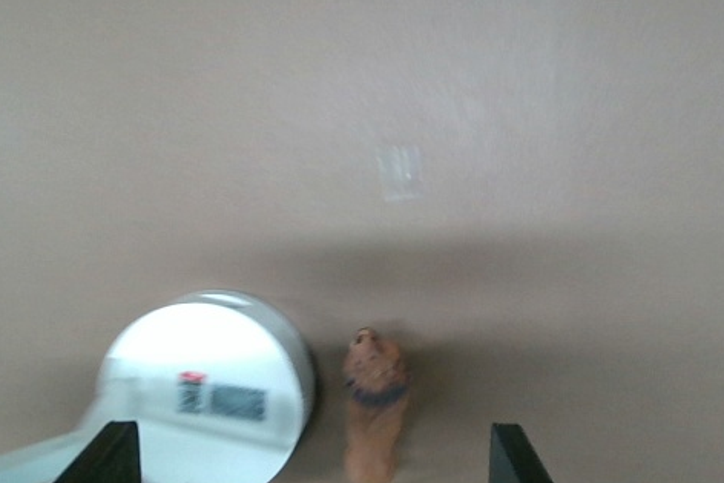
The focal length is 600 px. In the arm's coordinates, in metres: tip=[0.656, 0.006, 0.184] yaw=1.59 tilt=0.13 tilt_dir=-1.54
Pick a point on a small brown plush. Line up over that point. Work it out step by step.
Small brown plush: at (375, 373)
Where the gripper would land: (379, 289)
Error right in the picture ≈ 0.005 m
Error up in the picture ≈ -0.024 m
Picture right, in the arm's axes = (cos(yaw), sin(yaw)) = (cos(1.59), sin(1.59)) = (-0.019, 1.000)
Picture up, in the arm's axes = (-sin(yaw), cos(yaw)) = (-1.000, -0.019)
Move = error right · picture right + error up · picture up = 0.005 · (-0.019, 1.000) + (-0.024) · (-1.000, -0.019) = (0.024, 0.005) m
New position = tip + move = (0.656, 0.006) + (0.024, 0.005) = (0.680, 0.011) m
Distance to move = √(0.024² + 0.005²) = 0.025 m
Lined up before moving (within 0.02 m)? 0.025 ≥ 0.02, so no
